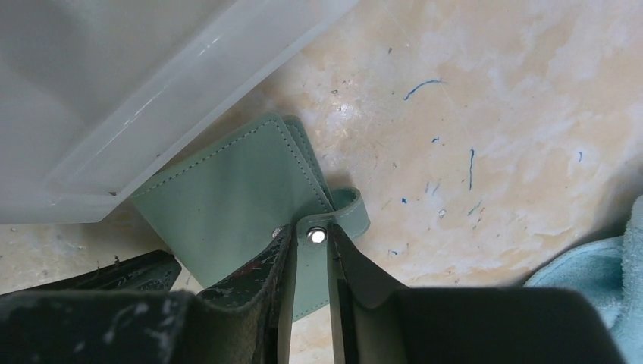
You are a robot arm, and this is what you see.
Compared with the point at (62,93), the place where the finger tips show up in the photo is lower.
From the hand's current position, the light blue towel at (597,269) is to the right.
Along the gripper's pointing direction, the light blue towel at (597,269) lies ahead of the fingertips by 15 millimeters.
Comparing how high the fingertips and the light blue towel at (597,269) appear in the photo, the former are higher.
